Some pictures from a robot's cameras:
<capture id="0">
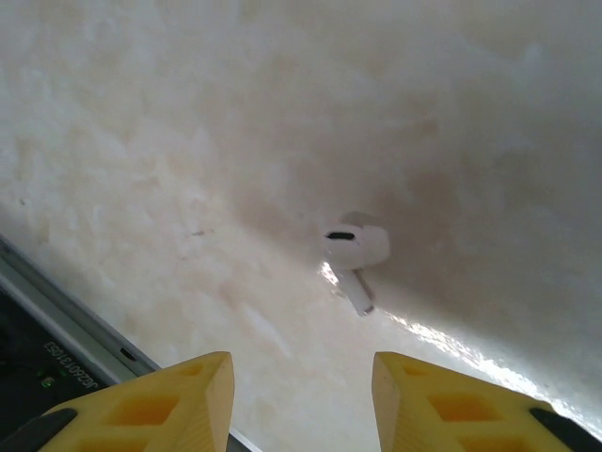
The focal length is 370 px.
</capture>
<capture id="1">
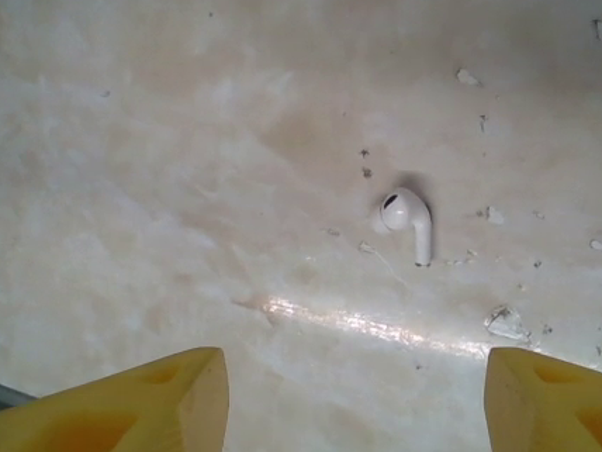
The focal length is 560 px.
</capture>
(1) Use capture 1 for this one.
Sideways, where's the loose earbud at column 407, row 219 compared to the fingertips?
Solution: 0.8 inches right
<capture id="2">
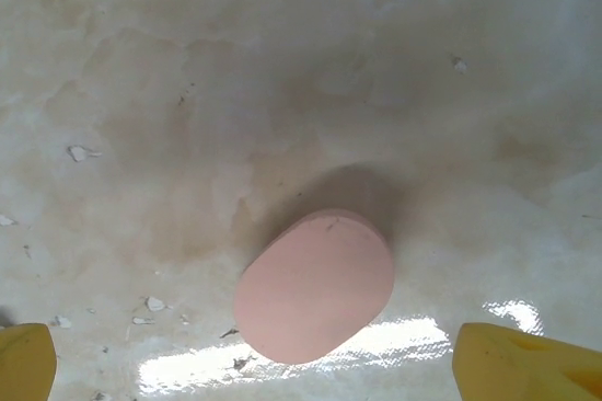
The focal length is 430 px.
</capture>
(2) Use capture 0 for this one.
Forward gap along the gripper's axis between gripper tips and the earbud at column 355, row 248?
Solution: 1.8 inches
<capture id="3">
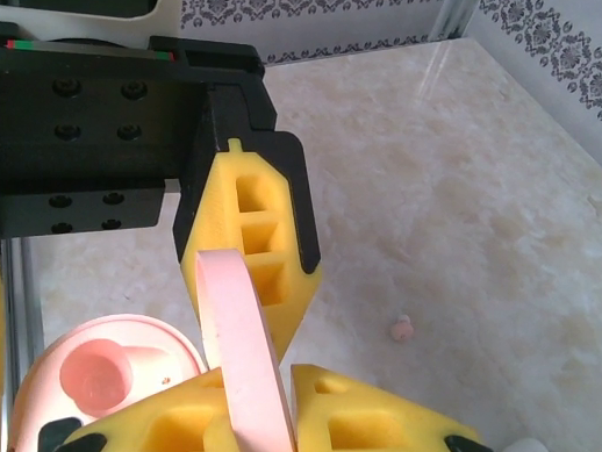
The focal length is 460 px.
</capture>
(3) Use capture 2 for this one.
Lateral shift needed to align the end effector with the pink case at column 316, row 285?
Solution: 0.8 inches right
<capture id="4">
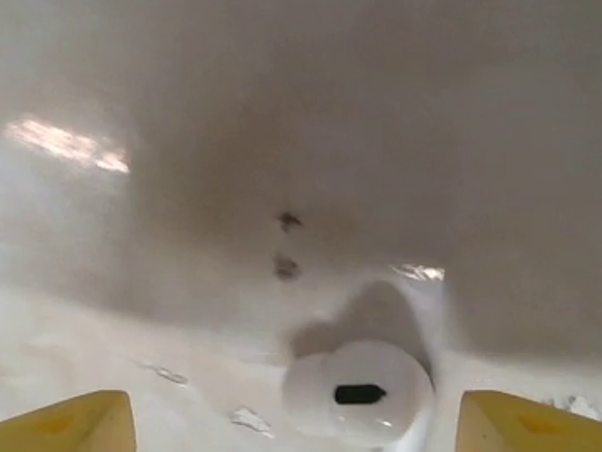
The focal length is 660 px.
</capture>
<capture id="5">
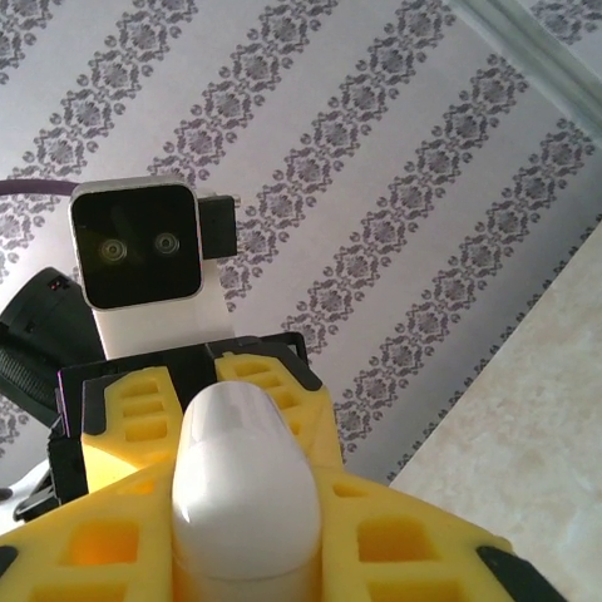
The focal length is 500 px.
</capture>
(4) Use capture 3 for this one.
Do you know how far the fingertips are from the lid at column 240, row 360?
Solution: 1.2 inches
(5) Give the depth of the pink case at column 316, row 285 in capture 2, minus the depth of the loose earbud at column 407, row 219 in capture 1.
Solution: -3.2 inches
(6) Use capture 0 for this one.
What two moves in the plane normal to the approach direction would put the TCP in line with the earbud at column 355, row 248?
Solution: 0.7 inches right, 0.4 inches up
